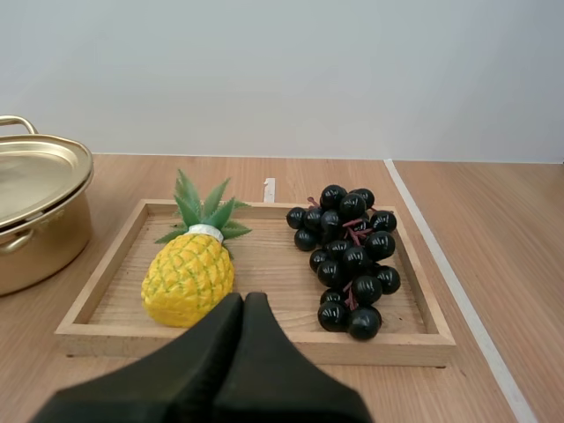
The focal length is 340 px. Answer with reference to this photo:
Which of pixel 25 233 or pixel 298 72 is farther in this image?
pixel 298 72

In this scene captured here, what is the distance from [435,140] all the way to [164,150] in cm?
37.6

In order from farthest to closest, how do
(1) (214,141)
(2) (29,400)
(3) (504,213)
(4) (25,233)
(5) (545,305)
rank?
(1) (214,141) → (3) (504,213) → (5) (545,305) → (4) (25,233) → (2) (29,400)

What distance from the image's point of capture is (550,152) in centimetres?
47.7

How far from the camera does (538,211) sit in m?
0.386

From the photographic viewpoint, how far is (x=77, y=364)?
227mm

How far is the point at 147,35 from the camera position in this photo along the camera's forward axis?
390 mm

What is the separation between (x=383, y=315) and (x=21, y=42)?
0.491m

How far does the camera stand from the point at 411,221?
1.204ft

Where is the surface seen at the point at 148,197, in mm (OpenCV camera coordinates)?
(-159, -19, 393)

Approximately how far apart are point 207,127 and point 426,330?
0.358 metres

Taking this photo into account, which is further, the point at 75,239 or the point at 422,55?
the point at 422,55

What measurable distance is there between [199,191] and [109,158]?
16.5 centimetres

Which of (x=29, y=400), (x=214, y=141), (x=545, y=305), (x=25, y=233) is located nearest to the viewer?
(x=29, y=400)

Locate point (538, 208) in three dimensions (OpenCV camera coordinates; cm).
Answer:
(29.4, -0.7, 39.3)

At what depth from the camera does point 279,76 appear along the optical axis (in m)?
0.417

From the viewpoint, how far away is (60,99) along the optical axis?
0.434 m

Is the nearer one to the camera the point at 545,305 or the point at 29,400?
the point at 29,400

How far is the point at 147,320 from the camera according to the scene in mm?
246

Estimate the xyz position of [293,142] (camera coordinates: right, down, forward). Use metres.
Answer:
(0.009, -0.099, 0.468)

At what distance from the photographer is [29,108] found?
0.442m

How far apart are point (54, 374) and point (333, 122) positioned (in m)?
0.388

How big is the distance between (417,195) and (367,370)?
0.800 ft
